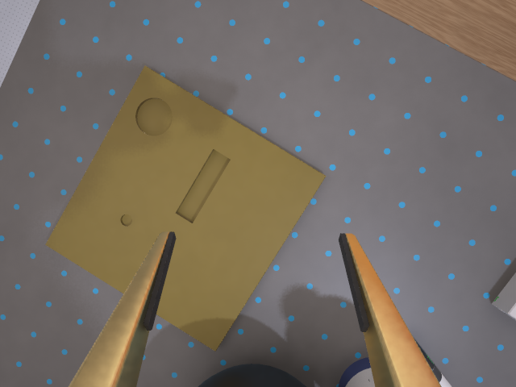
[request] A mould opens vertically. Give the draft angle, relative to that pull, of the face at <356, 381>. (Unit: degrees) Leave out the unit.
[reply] 0
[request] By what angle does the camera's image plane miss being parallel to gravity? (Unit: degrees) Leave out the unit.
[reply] 85
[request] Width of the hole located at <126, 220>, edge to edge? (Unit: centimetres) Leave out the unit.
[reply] 1
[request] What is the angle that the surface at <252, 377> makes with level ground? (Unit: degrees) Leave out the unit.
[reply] 82
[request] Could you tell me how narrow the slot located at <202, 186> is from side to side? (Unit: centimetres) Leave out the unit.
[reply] 2
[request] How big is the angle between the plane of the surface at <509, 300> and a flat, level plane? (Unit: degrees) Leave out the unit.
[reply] 90
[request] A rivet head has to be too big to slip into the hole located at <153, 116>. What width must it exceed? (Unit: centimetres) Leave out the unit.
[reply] 3
